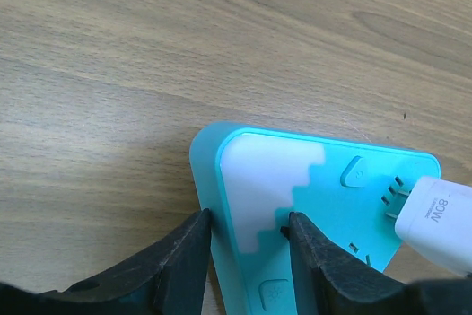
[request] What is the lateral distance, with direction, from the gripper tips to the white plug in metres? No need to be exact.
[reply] 0.08 m right
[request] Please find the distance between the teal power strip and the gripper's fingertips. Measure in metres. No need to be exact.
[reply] around 0.02 m
